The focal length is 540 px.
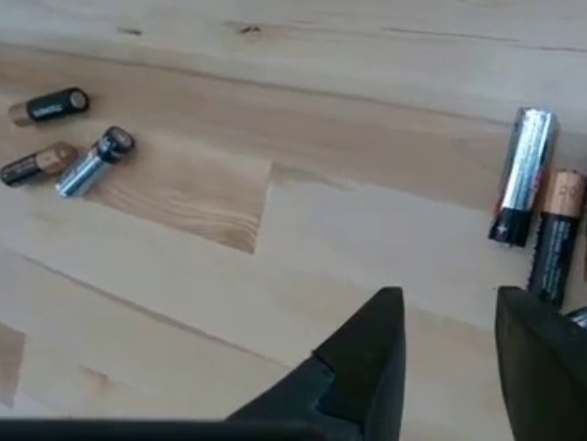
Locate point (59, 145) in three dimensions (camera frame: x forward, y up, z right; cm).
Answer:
(32.2, 4.0, -12.4)

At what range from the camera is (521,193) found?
0.181 m

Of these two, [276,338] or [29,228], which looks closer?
[276,338]

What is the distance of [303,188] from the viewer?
0.803ft

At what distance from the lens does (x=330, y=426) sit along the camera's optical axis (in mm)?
57

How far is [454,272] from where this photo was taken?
0.205 meters

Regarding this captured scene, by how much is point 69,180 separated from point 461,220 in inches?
8.33

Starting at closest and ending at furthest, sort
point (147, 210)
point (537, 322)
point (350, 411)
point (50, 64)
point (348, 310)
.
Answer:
1. point (350, 411)
2. point (537, 322)
3. point (348, 310)
4. point (147, 210)
5. point (50, 64)

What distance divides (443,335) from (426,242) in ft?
0.122

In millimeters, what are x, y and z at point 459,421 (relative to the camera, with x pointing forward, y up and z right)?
(202, -78, 64)

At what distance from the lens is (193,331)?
0.912 ft

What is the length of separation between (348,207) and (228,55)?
0.098 meters

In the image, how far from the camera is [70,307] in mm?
328

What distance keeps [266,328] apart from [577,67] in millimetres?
171

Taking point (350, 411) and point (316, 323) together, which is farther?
point (316, 323)

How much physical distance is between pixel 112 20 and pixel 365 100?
16.3 centimetres

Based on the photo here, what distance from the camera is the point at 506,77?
195 mm

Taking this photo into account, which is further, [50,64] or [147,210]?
[50,64]

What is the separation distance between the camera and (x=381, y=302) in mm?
97

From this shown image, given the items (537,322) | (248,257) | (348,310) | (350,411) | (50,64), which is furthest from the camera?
(50,64)

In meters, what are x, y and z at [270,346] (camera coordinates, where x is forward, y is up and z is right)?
(0.253, -0.057, -0.009)

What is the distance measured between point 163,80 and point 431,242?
0.165 m

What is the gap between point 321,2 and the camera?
242 millimetres
